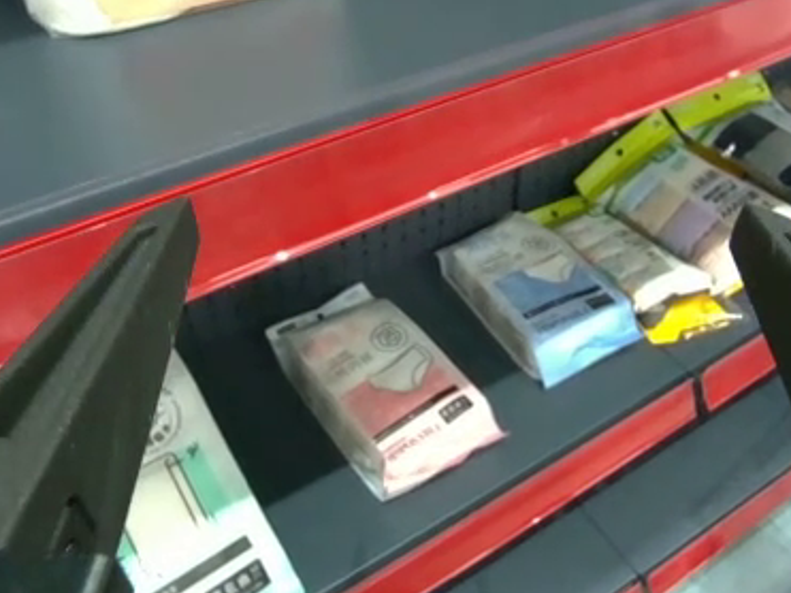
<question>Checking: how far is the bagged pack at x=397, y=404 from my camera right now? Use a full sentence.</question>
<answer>The estimated depth of the bagged pack at x=397, y=404 from the camera is 63.1cm.</answer>
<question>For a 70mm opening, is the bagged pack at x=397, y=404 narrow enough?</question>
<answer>no</answer>
